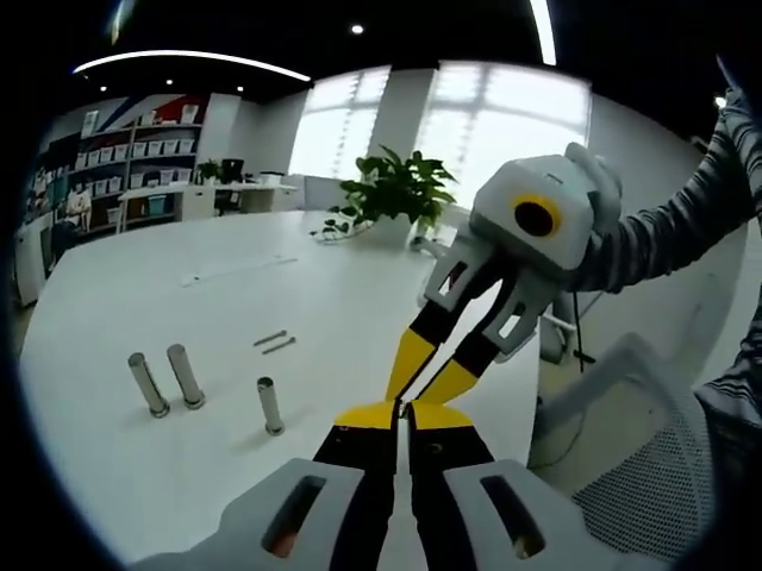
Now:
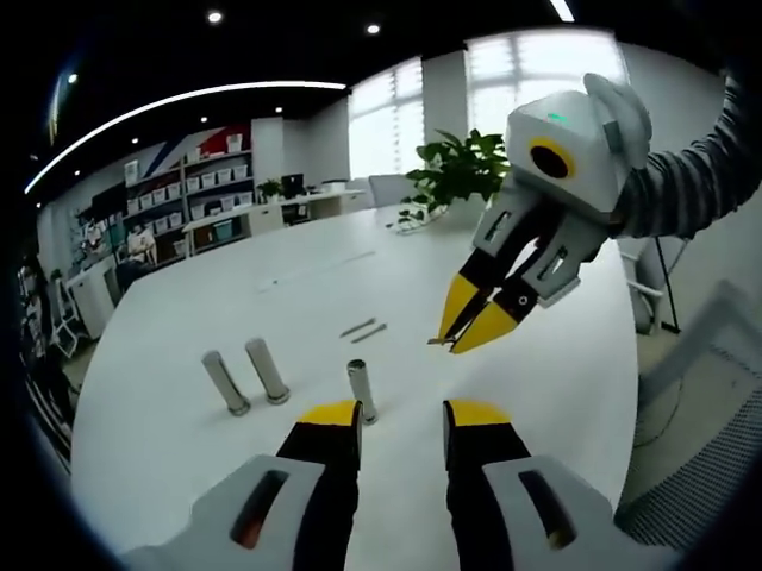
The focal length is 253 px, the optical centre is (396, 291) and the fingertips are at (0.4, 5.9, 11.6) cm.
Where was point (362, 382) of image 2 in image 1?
[269, 399]
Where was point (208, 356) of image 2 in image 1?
[134, 357]
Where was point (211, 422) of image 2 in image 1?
[134, 423]
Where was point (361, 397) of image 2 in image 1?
[268, 411]
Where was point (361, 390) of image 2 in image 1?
[268, 405]
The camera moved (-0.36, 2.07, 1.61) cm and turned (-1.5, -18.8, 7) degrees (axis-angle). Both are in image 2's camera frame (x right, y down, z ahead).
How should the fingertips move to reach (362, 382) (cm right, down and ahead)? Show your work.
Match in image 1: (269, 399)
Lens distortion: too large to triangulate
Estimated depth: about 17.0 cm
Right of the camera: about -2.4 cm
Down from the camera: about 6.4 cm
From the fingertips = (right, down, depth) - fingertips = (-2.4, 6.4, 17.0) - (0.4, 5.9, 11.6) = (-2.8, 0.5, 5.4) cm
Would the fingertips close on that exact spot? no
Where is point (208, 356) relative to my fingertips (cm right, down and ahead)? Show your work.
Match in image 1: (134, 357)
Lens distortion: too large to triangulate
Estimated depth: about 16.8 cm
Right of the camera: about -16.2 cm
Down from the camera: about 5.6 cm
From the fingertips = (right, down, depth) - fingertips = (-16.2, 5.6, 16.8) - (0.4, 5.9, 11.6) = (-16.6, -0.3, 5.2) cm
Would the fingertips close on that exact spot? no
